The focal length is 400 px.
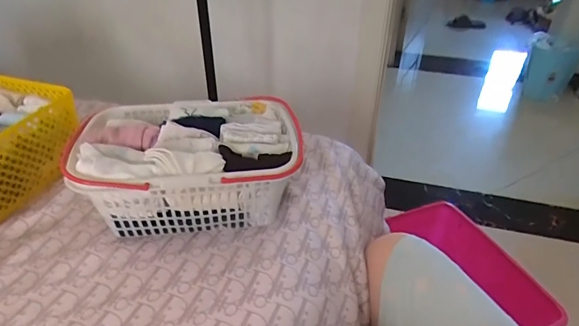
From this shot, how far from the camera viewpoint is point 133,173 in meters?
0.463

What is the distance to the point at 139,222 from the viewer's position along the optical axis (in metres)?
0.504

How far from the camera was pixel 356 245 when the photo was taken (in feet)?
1.905

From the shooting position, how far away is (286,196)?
0.584 meters

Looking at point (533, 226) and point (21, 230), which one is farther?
point (533, 226)

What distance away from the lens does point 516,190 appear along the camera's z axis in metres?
1.354

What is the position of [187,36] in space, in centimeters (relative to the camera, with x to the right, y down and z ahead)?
(-29.4, -36.3, 116.2)

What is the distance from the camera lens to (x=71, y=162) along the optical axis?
472mm

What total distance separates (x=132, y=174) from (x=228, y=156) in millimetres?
113

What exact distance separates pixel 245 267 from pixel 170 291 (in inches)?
3.54

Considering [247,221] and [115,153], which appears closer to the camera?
[115,153]

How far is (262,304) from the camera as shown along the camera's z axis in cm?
45.4

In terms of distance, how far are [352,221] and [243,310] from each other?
0.217m

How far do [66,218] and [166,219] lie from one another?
155 millimetres

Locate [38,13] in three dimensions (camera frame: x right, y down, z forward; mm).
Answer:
(-830, -494, 1335)

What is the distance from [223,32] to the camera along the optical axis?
1179 mm

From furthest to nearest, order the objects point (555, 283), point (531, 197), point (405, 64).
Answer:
point (405, 64) → point (531, 197) → point (555, 283)

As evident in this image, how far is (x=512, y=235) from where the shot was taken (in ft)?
3.928

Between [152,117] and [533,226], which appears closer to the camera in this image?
[152,117]

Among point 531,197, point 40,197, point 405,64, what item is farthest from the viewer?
point 405,64

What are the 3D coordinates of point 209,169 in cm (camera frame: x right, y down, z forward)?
(-9.5, 0.7, 48.4)

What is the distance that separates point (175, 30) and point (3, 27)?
66.4cm

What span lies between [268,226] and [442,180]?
2266 mm
